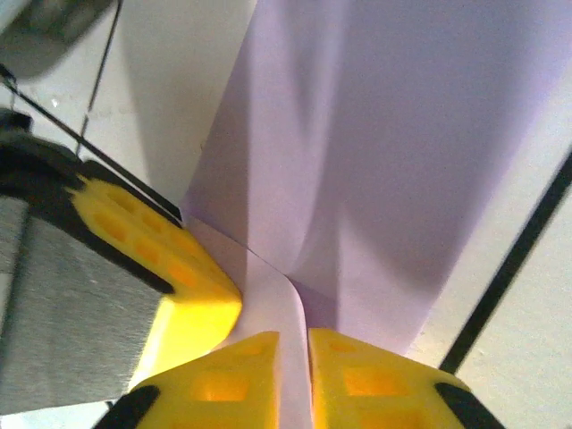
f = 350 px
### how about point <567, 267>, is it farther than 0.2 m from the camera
no

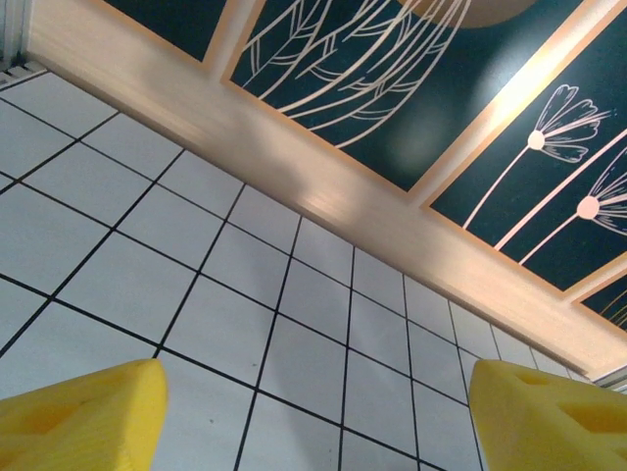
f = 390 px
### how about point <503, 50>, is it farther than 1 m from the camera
no

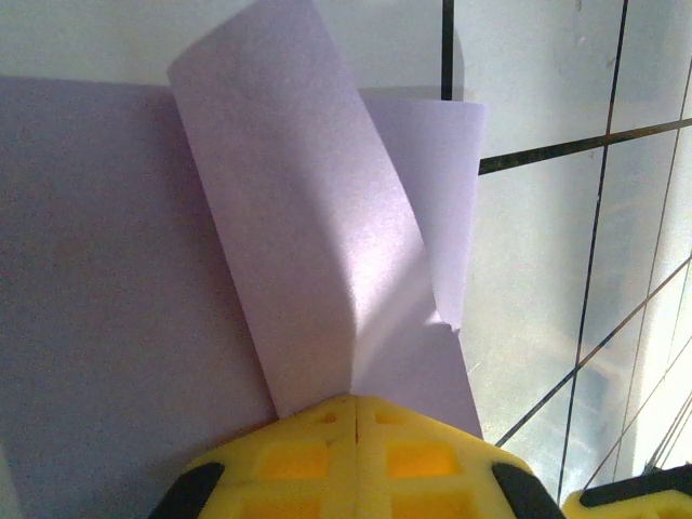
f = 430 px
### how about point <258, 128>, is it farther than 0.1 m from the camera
no

